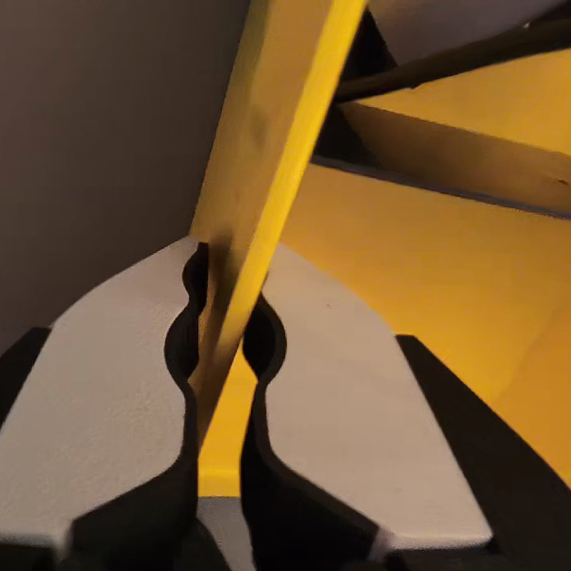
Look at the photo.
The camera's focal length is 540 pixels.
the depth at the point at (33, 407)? 3.0 in
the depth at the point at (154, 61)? 6.5 in
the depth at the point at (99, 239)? 7.6 in
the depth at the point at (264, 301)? 4.1 in
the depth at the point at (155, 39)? 6.4 in
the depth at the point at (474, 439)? 3.1 in
